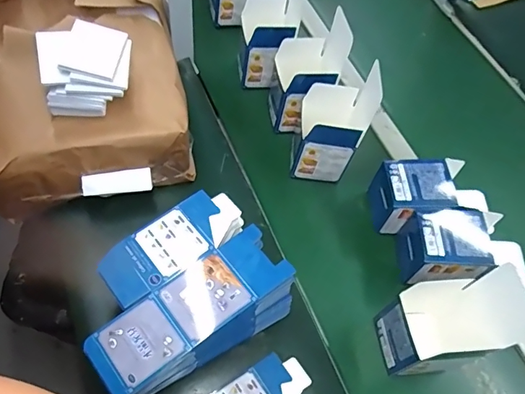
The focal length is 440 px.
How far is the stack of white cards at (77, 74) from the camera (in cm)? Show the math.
Opposite edges: (82, 19), (82, 117)
Actual span ≈ 13.9 cm
Span in the image = 117 - 19 = 98 px
Distance from the camera = focal length * actual span / span in the image = 440 * 13.9 / 98 = 62.4 cm
